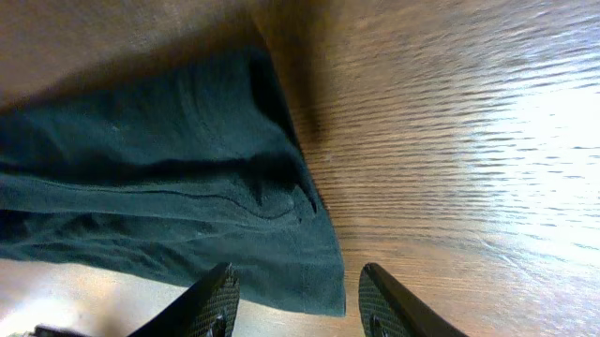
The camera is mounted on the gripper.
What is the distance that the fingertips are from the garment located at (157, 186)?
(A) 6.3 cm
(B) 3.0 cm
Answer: (A)
